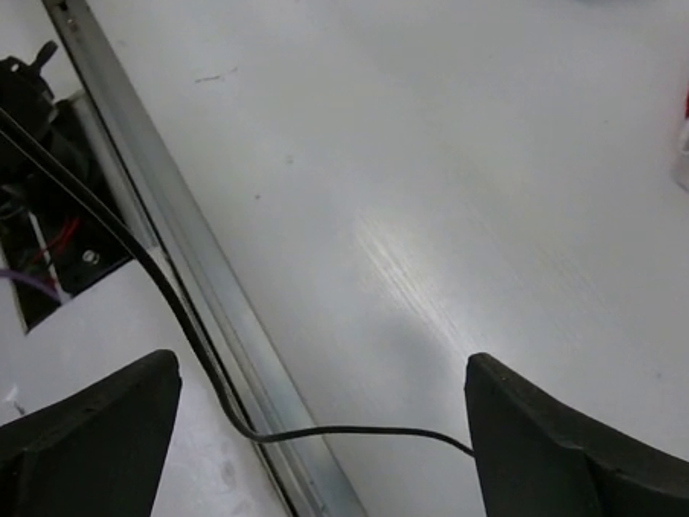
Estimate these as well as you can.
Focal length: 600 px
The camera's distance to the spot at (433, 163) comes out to 45 cm.
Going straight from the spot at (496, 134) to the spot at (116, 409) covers 39 cm.
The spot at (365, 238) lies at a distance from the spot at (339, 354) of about 9 cm.
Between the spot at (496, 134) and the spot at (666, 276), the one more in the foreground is the spot at (666, 276).
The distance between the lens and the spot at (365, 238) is 44 cm.
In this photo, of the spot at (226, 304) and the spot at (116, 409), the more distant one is the spot at (226, 304).
